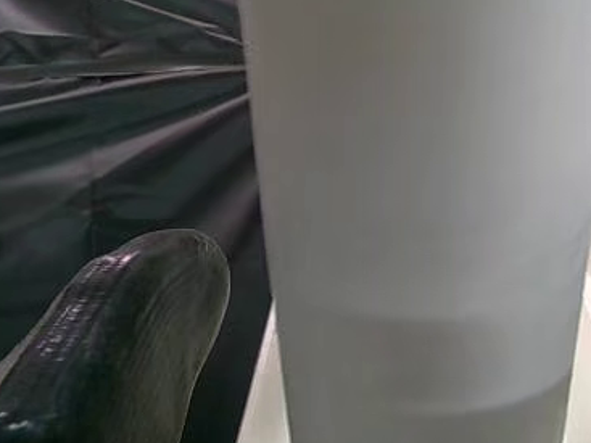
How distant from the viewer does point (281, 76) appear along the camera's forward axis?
7.4 cm

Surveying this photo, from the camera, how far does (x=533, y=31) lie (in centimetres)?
6.4

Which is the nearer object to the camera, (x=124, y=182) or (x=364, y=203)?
(x=364, y=203)

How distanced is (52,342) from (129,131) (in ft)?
0.916

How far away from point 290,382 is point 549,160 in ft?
0.165

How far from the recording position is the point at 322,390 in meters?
0.092

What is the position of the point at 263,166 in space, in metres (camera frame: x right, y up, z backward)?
(-0.004, 0.007, -0.088)

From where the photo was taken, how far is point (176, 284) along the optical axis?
8.5cm

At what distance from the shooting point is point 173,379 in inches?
3.18

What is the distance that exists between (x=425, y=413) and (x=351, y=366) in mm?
11

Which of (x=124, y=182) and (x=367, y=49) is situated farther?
(x=124, y=182)

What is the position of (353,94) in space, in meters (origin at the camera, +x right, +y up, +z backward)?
(0.006, 0.014, -0.068)

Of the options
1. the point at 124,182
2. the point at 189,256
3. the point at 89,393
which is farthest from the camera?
the point at 124,182

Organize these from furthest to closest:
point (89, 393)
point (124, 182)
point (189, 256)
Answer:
point (124, 182)
point (189, 256)
point (89, 393)

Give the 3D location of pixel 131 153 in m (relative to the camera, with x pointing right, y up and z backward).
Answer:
(-0.079, 0.034, -0.325)

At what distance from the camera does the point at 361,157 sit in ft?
0.237

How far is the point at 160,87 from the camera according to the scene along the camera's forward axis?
36.6cm

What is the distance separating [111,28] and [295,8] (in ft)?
1.220

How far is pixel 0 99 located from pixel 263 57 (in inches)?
12.24

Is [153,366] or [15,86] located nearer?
[153,366]

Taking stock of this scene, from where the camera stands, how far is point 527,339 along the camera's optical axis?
8.1cm

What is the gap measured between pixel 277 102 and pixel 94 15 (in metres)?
0.380

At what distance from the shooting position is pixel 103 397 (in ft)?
0.216
